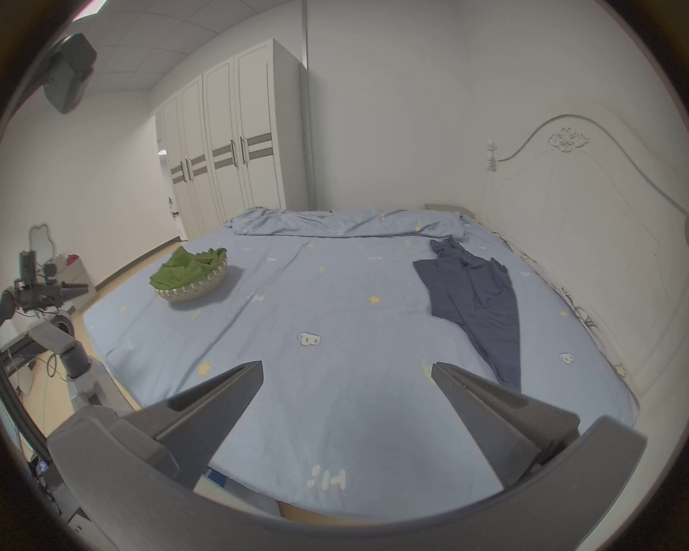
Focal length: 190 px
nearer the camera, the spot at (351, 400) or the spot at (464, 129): the spot at (351, 400)
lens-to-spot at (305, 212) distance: 4 feet
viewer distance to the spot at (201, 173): 5 feet
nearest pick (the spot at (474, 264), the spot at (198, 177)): the spot at (474, 264)
